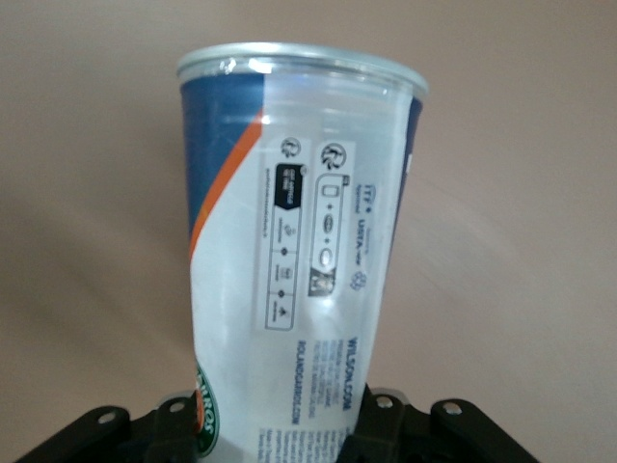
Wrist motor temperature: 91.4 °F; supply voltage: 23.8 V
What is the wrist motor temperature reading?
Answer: The wrist motor temperature is 91.4 °F.
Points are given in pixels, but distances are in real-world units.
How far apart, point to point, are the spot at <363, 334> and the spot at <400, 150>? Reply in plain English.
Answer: I'd say 5.2 centimeters.
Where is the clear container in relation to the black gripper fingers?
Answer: The container is between the two black gripper fingers.
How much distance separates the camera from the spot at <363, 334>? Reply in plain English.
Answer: Roughly 10.6 centimeters from the viewpoint.
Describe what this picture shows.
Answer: A clear plastic container with blue, orange and white markings stands upright at a black gripper, against a plain brownish background.
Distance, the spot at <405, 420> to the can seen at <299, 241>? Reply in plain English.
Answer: Somewhere around 6.5 centimeters.
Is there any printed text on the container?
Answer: Yes, there is.
